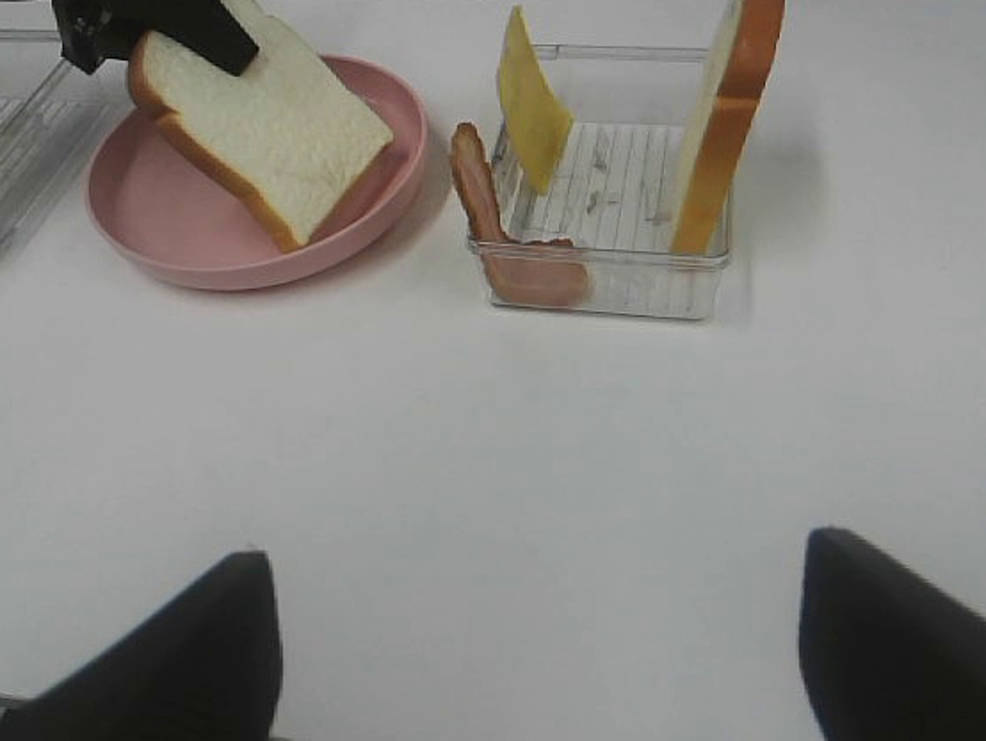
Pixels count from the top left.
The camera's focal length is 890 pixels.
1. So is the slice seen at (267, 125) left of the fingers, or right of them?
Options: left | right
left
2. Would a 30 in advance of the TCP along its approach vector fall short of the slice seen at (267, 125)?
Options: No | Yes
No
